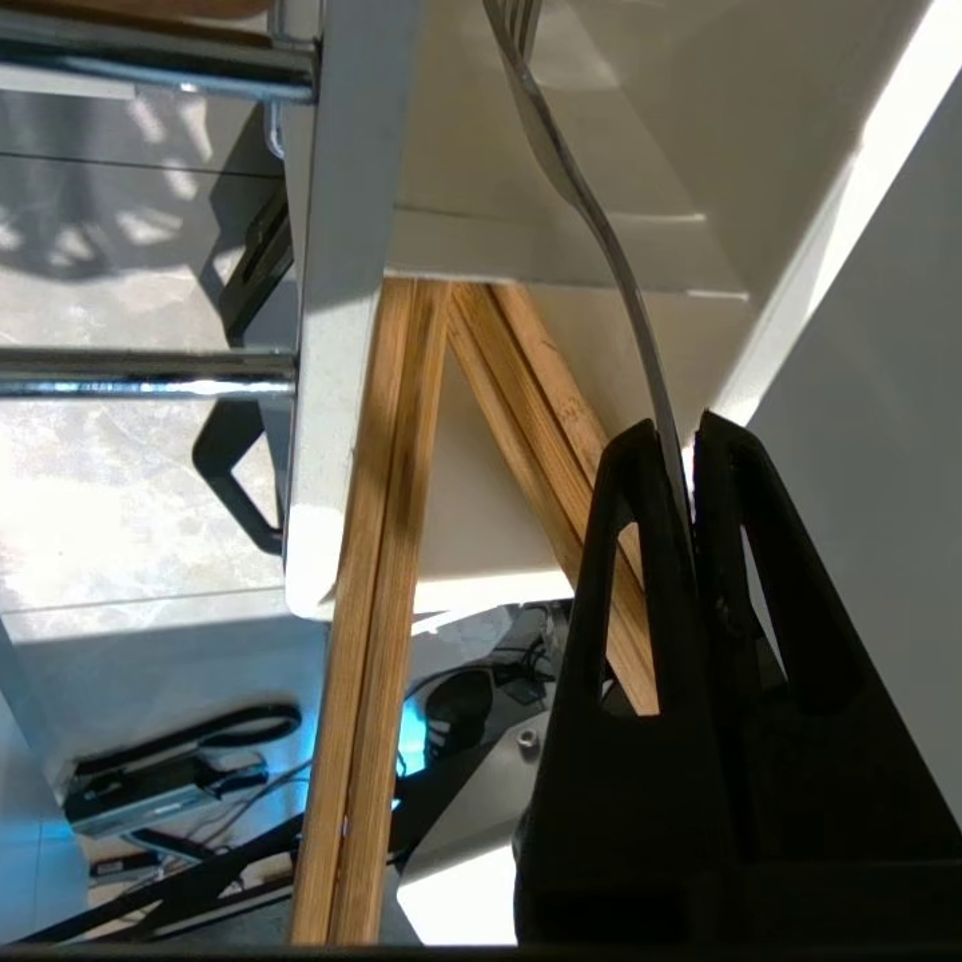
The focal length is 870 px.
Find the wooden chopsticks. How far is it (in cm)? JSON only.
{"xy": [384, 533], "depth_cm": 17.1}
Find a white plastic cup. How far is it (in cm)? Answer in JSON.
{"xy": [344, 333], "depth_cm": 12.4}
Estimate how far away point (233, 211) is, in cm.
75.7
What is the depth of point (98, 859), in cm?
149.6
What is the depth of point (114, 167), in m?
0.70
